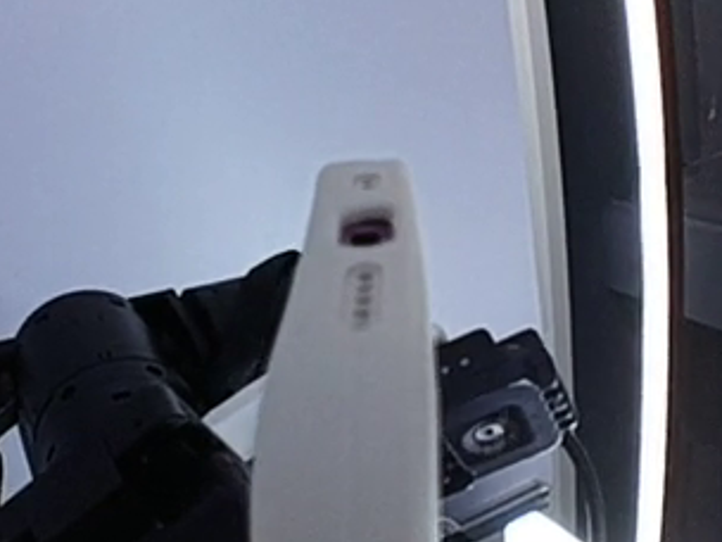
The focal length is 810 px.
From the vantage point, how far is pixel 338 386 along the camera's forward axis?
0.223 ft

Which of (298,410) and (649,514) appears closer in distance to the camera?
(298,410)

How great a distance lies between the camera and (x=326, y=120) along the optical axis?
0.784 meters

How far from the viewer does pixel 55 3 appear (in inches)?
25.02

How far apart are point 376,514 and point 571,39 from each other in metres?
2.927

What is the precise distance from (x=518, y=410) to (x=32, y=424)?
153mm

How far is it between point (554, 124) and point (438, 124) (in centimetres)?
206.8

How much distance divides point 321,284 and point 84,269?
0.678m

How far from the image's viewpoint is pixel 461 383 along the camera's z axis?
19.5 centimetres

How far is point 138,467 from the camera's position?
0.183 m

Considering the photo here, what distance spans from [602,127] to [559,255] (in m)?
0.492

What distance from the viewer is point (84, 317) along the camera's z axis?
0.269 meters

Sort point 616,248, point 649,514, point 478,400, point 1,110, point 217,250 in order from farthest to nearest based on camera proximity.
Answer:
point 616,248 → point 649,514 → point 217,250 → point 1,110 → point 478,400

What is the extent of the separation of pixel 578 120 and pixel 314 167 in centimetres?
226.9

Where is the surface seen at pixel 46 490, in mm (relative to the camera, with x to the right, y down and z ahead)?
(-74, 53, 178)

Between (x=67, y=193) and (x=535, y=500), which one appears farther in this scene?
(x=535, y=500)

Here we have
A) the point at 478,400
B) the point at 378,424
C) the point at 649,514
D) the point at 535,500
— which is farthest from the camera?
the point at 649,514

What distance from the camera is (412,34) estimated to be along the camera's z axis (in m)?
0.803

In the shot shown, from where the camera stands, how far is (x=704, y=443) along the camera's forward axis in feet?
9.272

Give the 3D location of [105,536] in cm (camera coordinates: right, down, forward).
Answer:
(-6.0, 6.3, 17.8)

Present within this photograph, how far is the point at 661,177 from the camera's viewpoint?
6.964ft

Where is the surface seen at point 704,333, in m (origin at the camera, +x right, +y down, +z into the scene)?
(1.210, 0.230, 2.687)

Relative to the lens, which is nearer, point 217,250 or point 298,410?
point 298,410
